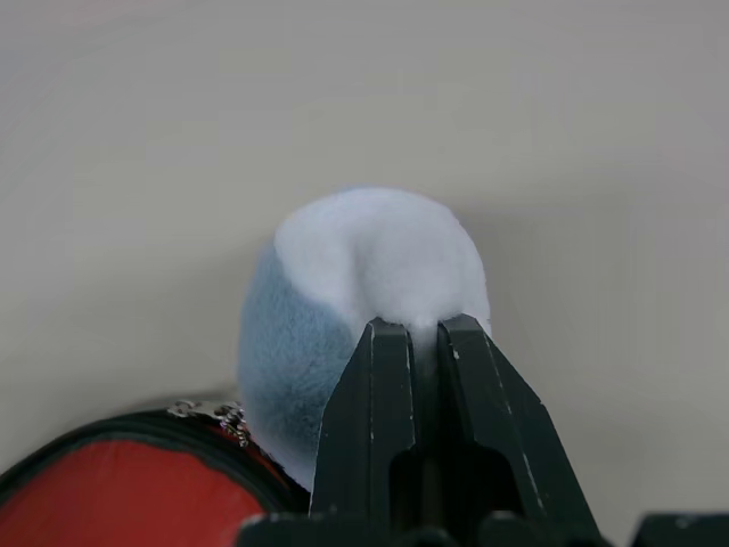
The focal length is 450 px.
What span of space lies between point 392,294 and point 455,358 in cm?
2.2

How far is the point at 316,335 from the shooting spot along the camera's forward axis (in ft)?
0.314

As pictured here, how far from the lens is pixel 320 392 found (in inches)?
3.69

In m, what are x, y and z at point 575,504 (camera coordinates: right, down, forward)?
(0.027, 0.029, 0.056)

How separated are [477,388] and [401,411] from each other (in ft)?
0.042

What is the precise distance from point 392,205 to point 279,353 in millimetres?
42

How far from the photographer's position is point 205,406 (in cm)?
17.8

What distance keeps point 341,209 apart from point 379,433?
0.059 meters

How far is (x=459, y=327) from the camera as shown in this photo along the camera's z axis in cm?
8.3

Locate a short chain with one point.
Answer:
(210, 413)

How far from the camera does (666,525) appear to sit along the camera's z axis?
49 millimetres

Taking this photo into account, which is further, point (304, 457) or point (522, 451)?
point (304, 457)

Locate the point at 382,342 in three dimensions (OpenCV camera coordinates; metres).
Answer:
(0.004, 0.012, 0.080)

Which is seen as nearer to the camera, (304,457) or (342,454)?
(342,454)

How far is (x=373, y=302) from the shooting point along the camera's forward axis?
0.093 metres

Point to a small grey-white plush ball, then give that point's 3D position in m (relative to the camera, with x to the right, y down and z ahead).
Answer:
(365, 268), at (0.001, -0.001, 0.097)

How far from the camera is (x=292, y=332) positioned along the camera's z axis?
98 mm

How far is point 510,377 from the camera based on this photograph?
0.070 meters
